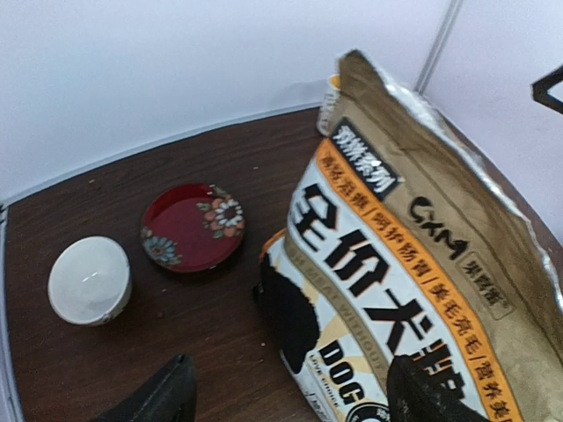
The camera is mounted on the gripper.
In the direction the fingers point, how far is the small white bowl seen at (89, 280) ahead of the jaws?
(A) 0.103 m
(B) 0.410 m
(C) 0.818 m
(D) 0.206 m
(D)
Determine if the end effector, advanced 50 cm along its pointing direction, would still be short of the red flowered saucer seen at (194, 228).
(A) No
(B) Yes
(A)
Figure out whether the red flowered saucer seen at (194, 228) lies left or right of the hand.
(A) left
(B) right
(A)
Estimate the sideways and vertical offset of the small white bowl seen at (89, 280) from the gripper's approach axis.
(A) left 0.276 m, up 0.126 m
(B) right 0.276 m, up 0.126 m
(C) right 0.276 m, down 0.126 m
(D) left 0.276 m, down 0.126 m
(D)
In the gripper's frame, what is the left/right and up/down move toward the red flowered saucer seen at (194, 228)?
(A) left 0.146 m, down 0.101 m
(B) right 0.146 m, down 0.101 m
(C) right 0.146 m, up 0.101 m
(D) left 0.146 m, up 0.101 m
(A)
